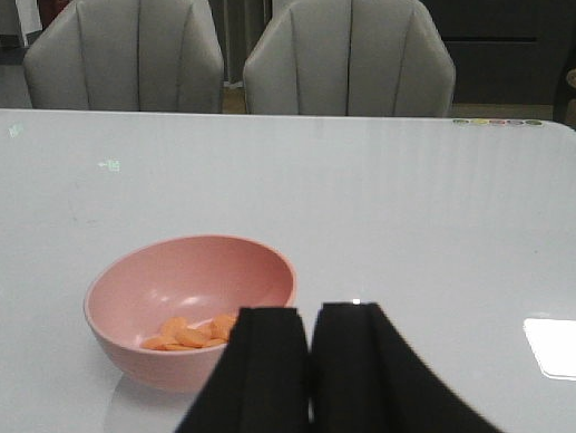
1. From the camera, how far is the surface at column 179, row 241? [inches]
The camera is separated from the surface at column 179, row 241 by 16.2 in.
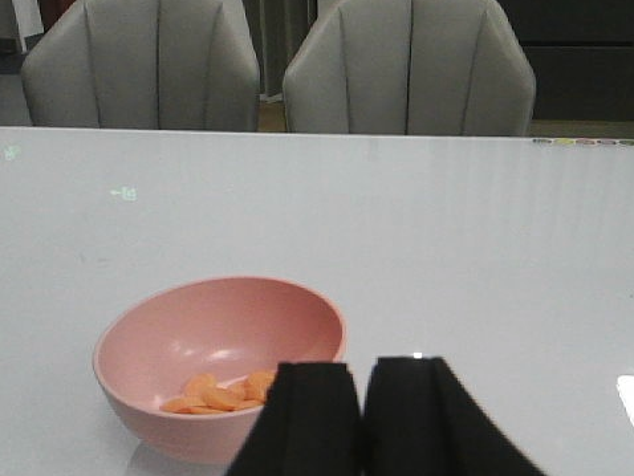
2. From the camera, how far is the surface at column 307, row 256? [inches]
The camera is separated from the surface at column 307, row 256 by 22.6 in.
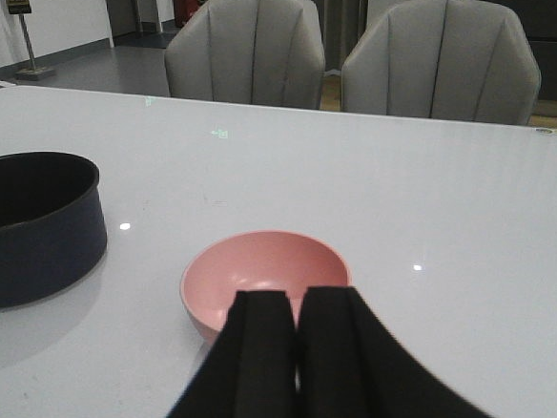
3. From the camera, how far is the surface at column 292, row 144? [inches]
The camera is separated from the surface at column 292, row 144 by 30.1 in.
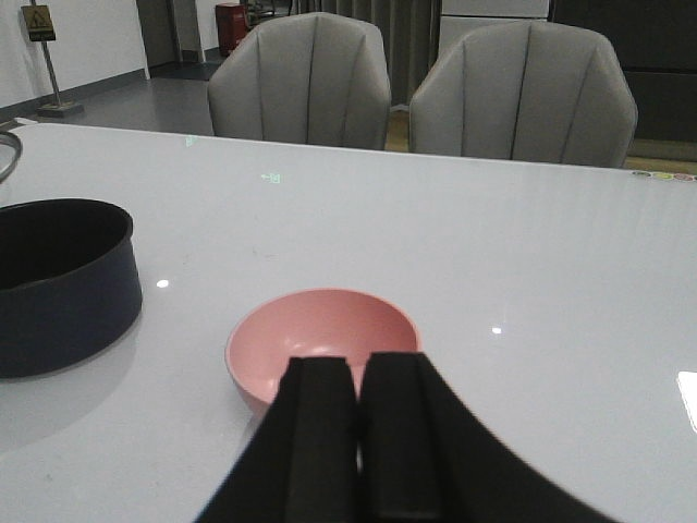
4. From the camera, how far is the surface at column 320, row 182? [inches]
The camera is separated from the surface at column 320, row 182 by 31.2 in.
